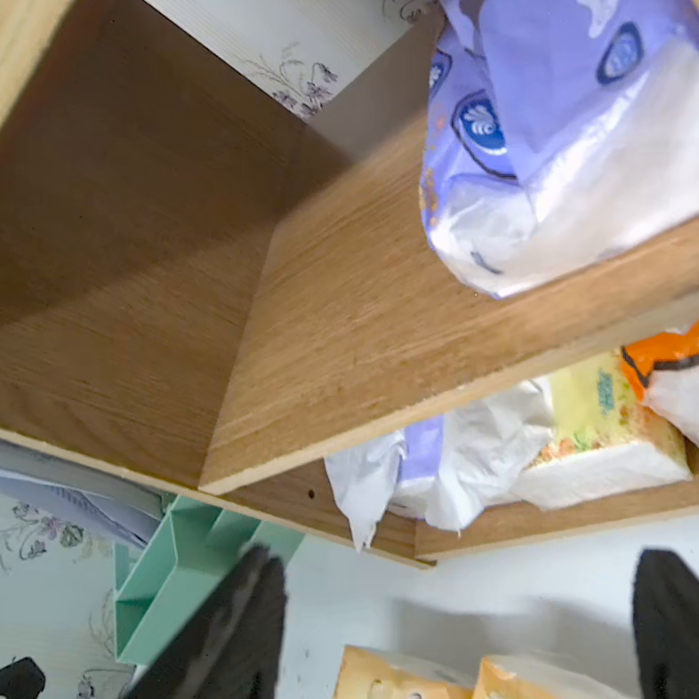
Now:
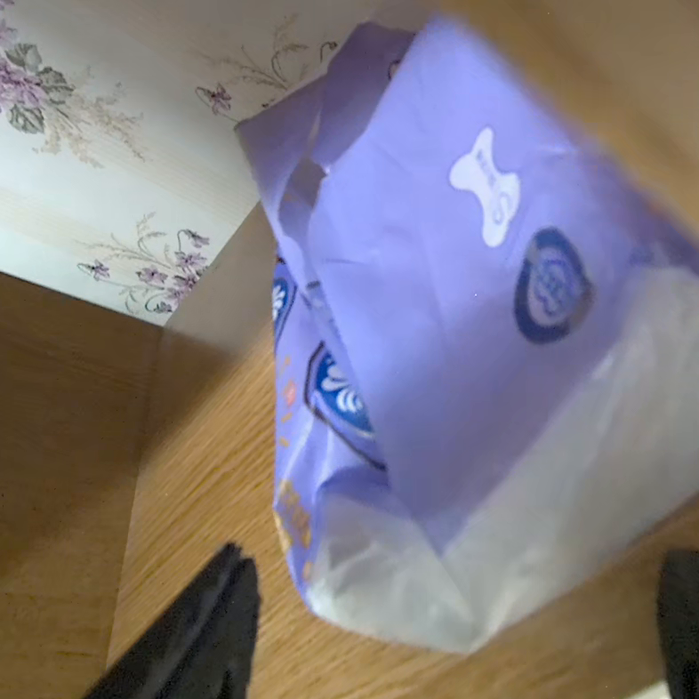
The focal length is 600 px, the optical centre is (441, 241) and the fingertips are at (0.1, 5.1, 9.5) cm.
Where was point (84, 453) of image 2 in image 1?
[244, 192]
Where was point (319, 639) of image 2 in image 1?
[411, 311]
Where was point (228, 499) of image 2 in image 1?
[353, 236]
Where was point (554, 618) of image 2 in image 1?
[573, 291]
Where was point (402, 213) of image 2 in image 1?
[540, 12]
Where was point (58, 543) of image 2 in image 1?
[222, 246]
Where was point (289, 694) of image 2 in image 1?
[384, 341]
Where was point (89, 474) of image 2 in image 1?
[246, 208]
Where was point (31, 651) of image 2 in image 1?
[199, 305]
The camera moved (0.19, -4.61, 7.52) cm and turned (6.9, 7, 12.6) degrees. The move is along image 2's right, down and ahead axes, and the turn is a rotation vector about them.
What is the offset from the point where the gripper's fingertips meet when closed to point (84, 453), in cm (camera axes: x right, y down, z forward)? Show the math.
Match in image 1: (244, 192)
Lens distortion: small, but non-square pixels can throw off triangulation
Depth by eye: about 29.2 cm
Right of the camera: about -17.5 cm
Down from the camera: about 9.6 cm
Offset = (right, down, depth) - fingertips = (-17.5, 9.6, 29.2) - (0.1, 5.1, 9.5) = (-17.6, 4.5, 19.7) cm
Is that point where the fingertips would close? no
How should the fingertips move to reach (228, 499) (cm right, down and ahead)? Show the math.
Match in image 1: (353, 236)
Lens distortion: small, but non-square pixels can throw off triangulation
Depth by eye: about 22.4 cm
Right of the camera: about -8.0 cm
Down from the camera: about 9.0 cm
Offset = (right, down, depth) - fingertips = (-8.0, 9.0, 22.4) - (0.1, 5.1, 9.5) = (-8.1, 3.9, 12.9) cm
Is that point where the fingertips would close? no
